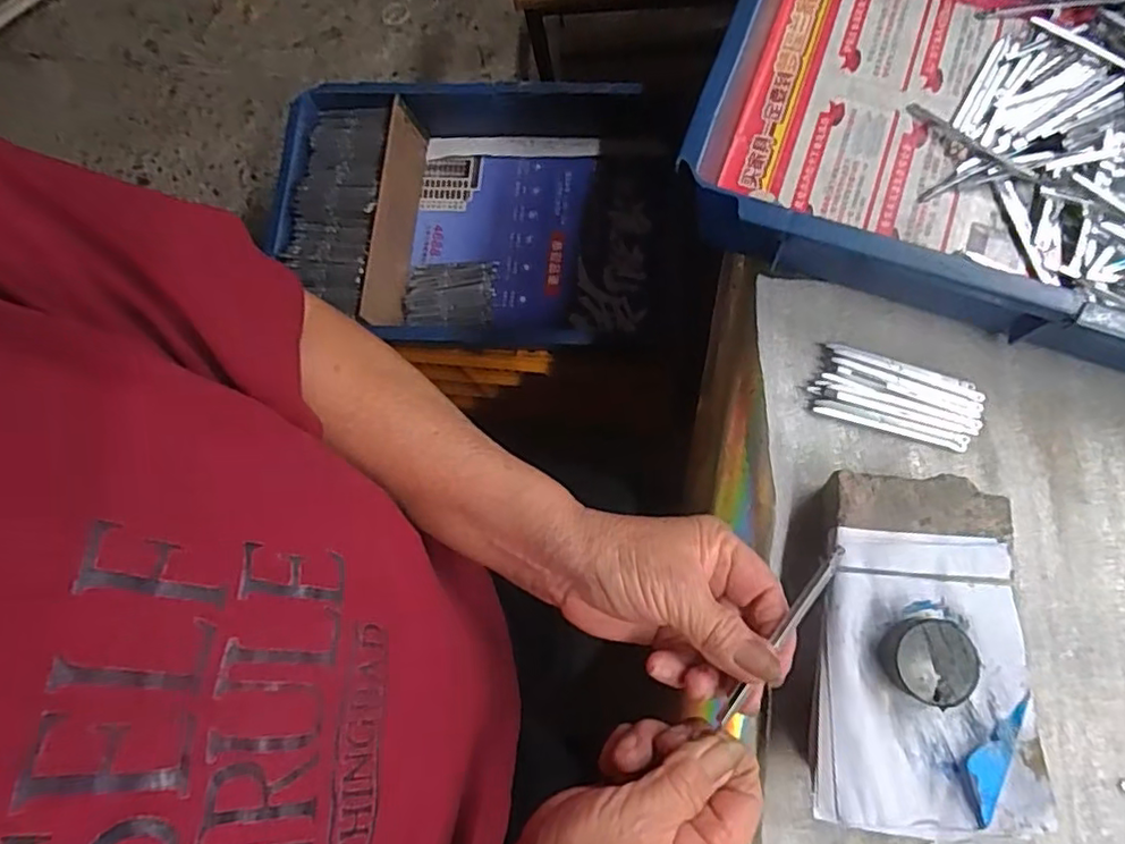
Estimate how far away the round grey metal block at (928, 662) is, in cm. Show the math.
Edge pixels: (879, 662), (981, 662)
Real size ≈ 4.9 cm
Apparent size = 981 − 879 = 102 px
Focal length ≈ 680 px
Distance from the camera = focal length × real size ÷ apparent size = 680 × 4.9 ÷ 102 = 32.7 cm
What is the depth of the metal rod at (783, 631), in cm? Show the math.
Edge pixels: (841, 550), (719, 726)
Real size ≈ 9.3 cm
Apparent size = √((841 − 719)² + (726 − 550)²) = 214 px
Distance from the camera = focal length × real size ÷ apparent size = 680 × 9.3 ÷ 214 = 29.6 cm
